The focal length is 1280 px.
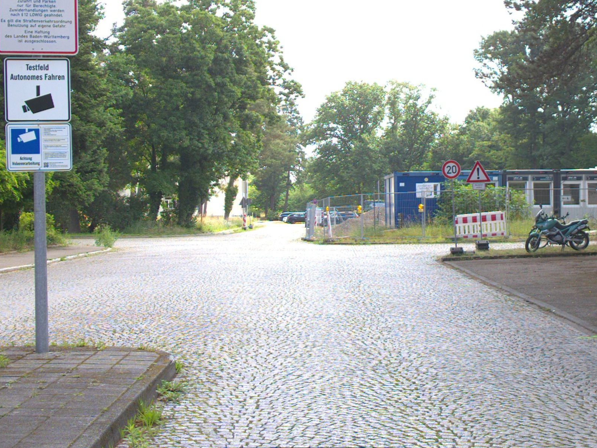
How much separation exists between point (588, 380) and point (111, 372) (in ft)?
15.2

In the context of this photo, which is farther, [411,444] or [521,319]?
[521,319]

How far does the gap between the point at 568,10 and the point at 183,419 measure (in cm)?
3184

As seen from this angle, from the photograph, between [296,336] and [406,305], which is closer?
[296,336]

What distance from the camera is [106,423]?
27.2 ft

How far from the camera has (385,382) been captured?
38.3ft

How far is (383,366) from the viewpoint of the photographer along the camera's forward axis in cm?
1288

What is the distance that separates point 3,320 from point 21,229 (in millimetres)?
37304

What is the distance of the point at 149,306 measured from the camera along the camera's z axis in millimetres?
19594

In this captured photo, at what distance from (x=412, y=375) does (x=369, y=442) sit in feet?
11.9

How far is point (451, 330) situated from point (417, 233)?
36.9m

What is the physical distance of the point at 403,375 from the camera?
483 inches

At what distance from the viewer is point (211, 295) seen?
22174 mm

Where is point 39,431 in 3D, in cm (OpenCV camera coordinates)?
(-160, 128, 795)

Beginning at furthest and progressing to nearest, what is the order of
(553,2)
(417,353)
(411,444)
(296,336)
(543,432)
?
(553,2)
(296,336)
(417,353)
(543,432)
(411,444)

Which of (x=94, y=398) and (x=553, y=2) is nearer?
(x=94, y=398)

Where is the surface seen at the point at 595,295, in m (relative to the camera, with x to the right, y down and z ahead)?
(5.34, 1.27, 22.97)

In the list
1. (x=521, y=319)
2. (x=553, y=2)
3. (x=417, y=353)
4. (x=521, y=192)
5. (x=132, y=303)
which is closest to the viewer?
(x=417, y=353)

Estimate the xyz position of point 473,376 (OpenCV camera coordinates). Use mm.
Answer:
(1690, 1461, 12319)

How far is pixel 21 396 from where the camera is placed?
9333mm

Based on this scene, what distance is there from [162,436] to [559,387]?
463cm

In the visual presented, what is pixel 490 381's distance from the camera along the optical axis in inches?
474

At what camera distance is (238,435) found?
8740 millimetres
